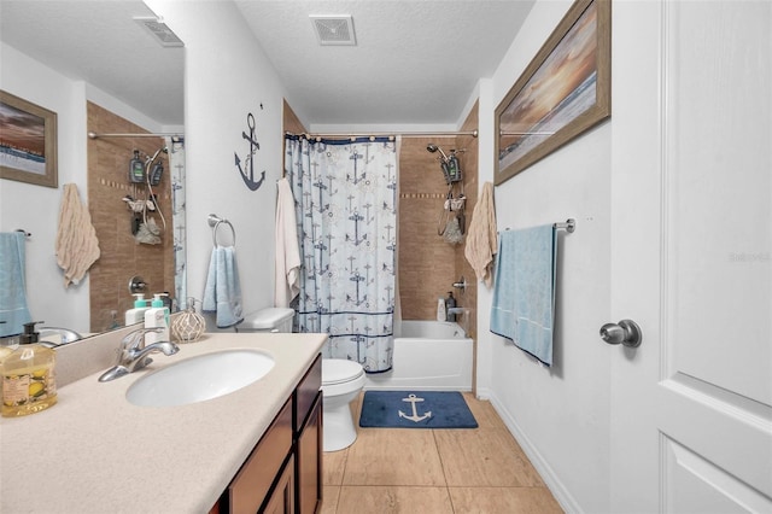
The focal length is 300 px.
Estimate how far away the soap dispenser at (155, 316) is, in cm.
106.6
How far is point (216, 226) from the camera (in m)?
1.474
